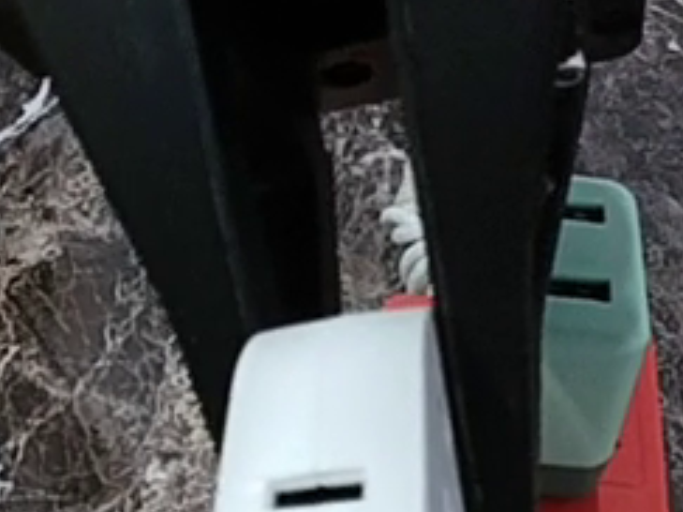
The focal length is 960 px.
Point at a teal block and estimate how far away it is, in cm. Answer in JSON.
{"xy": [600, 322], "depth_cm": 14.4}
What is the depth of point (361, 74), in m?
0.142
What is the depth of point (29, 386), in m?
0.303
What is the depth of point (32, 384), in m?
0.303
